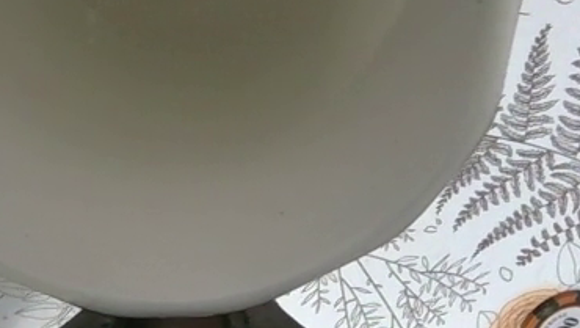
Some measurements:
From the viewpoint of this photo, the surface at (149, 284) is 0.090m away.
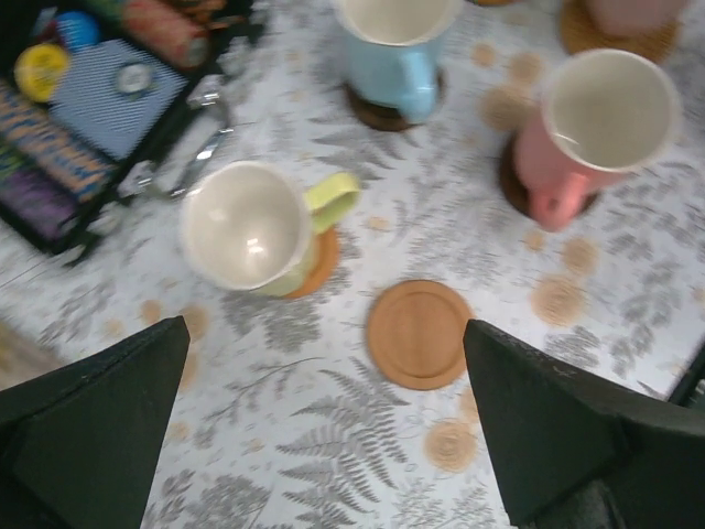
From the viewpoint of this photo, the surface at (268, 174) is 0.302m away.
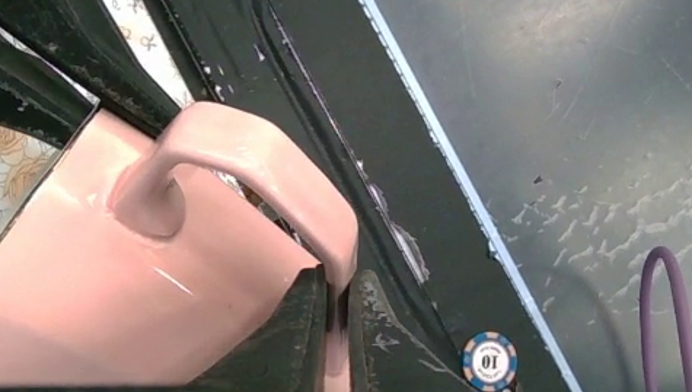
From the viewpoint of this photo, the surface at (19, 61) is 0.128m away.
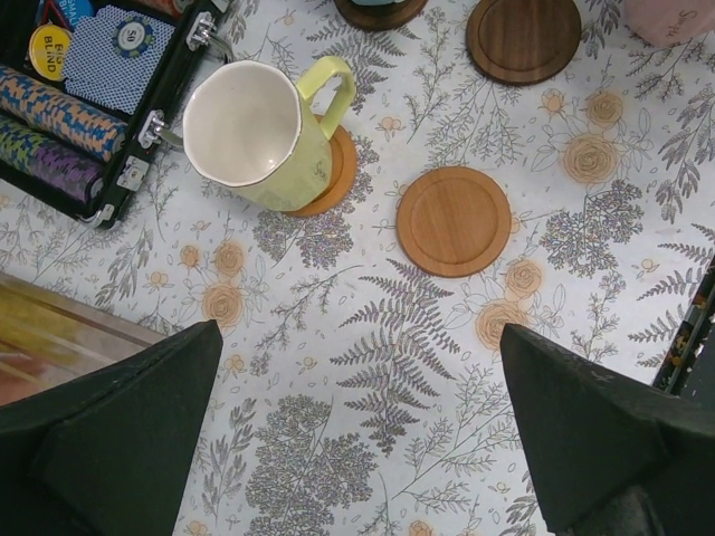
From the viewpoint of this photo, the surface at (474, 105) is 0.395m away.
